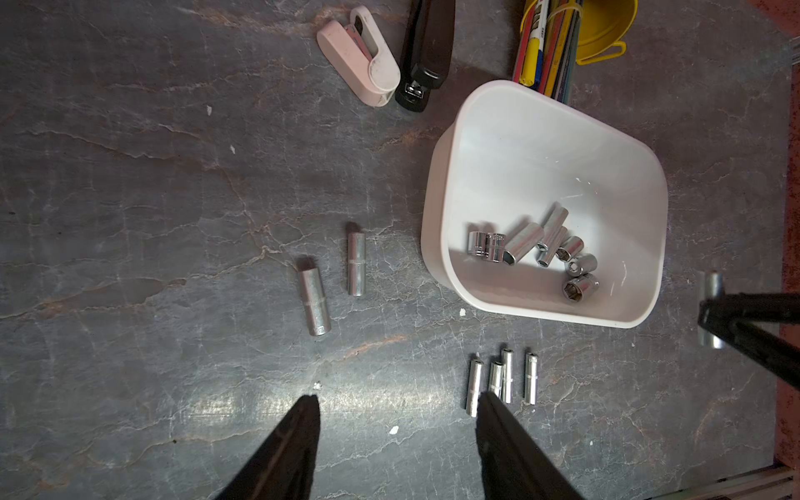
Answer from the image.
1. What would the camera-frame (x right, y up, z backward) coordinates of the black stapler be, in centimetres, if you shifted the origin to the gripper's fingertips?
(2.7, 21.7, -12.3)
